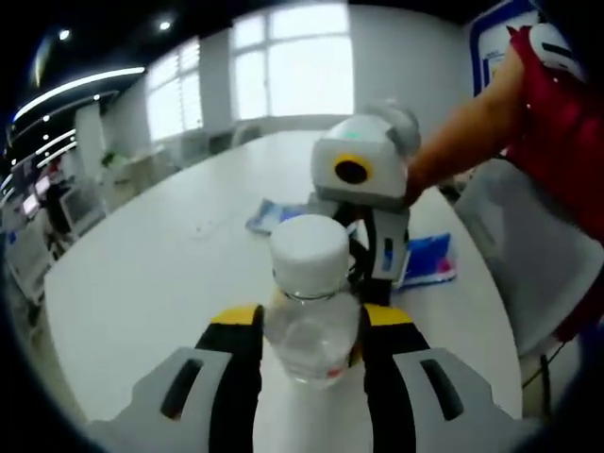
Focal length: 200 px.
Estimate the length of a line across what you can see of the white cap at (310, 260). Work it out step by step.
Physical size ~ 4.0 cm
Edges: (307, 214), (314, 298)
Apparent size = sqrt((314 - 307)**2 + (298 - 214)**2) = 84 px
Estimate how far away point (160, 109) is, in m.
2.65
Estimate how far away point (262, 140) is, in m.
1.56
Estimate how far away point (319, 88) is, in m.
2.12
